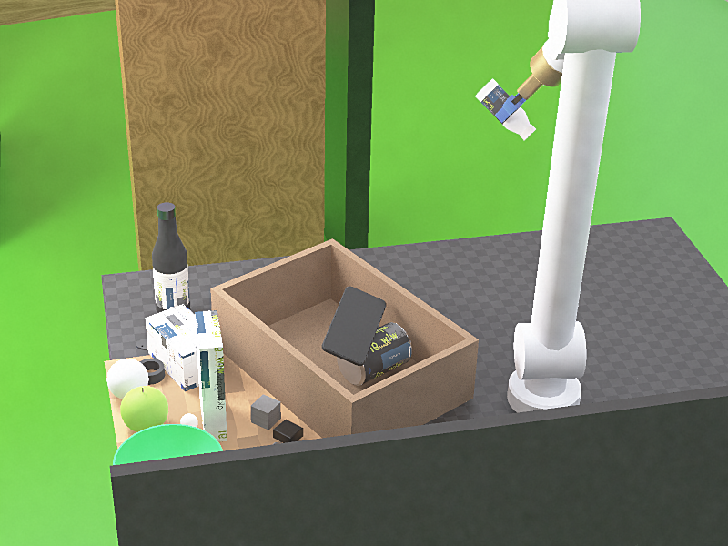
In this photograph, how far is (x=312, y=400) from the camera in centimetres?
202.9

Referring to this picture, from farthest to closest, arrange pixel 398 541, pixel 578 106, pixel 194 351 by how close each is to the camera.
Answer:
1. pixel 194 351
2. pixel 578 106
3. pixel 398 541

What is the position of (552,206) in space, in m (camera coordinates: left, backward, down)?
(-0.277, -1.900, -0.098)

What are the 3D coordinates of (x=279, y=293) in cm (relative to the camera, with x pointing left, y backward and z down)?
(14.8, -227.1, 3.6)

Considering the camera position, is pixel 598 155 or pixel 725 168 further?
pixel 725 168

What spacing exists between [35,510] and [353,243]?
1.206m

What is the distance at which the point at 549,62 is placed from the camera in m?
2.227

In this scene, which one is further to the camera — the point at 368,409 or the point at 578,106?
the point at 368,409

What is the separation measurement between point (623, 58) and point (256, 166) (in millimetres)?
2334

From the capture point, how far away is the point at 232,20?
3.135 meters

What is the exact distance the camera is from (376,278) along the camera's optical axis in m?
2.223

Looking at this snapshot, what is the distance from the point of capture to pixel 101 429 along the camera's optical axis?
10.674 feet

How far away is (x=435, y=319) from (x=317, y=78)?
51.16 inches

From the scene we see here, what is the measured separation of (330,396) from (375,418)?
7.7 cm

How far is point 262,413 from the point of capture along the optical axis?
2048 millimetres

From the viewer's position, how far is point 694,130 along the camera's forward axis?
4.691 metres

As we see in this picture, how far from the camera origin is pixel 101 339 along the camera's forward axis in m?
3.563
